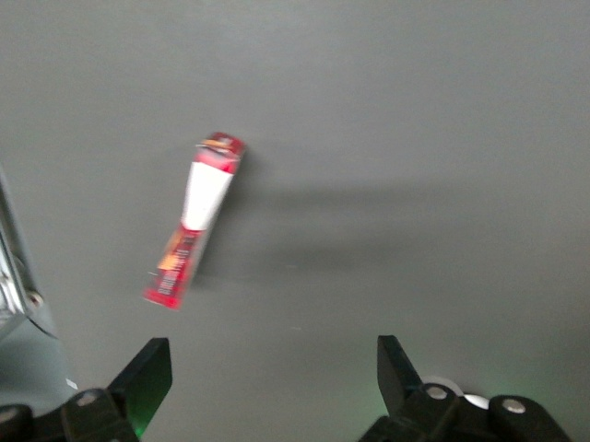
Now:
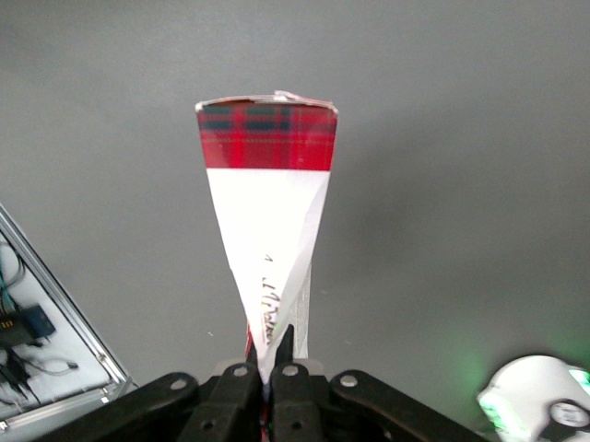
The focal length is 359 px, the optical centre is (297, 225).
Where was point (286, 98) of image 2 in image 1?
moved
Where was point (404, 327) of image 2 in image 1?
[354, 331]
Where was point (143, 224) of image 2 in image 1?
[121, 124]
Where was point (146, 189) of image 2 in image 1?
[139, 85]
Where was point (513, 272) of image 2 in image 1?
[476, 308]
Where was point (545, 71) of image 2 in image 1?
[576, 120]
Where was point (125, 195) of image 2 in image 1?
[113, 84]
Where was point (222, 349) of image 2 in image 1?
hidden
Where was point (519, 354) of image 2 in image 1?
hidden
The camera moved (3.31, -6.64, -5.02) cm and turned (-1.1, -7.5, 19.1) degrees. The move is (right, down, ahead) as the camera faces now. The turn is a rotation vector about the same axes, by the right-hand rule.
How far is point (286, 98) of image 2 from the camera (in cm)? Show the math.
Same point in image 1: it moved, so can't triangulate
Estimated depth ≈ 12.1 cm
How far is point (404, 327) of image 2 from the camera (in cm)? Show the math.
Same point in image 1: (354, 331)
Lens distortion: small
Corrected for the turn = (354, 331) rotated by (1.1, 7.5, -19.1) degrees = (434, 294)
Parallax in y = 294 - 327 = -33 px
Pixels from centre = 294 - 225 = 69 px
Depth = (focal length * move down - pixels from centre * move ahead) / parallax = (359 * (-6.64) - 69 * (-5.02)) / (-33) = (-2383.76 - (-346.38)) / (-33) = -2037.38 / (-33) = 61.7 cm
